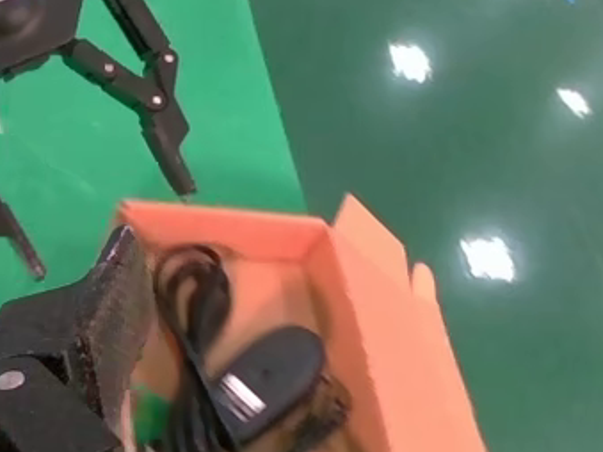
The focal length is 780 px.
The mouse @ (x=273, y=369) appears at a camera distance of 606mm.
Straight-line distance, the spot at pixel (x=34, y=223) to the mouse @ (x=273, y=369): 213mm.
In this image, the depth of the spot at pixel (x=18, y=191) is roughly 611mm.
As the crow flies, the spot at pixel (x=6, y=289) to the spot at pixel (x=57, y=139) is 152mm.
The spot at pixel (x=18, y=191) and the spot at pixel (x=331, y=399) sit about 293mm from each other.
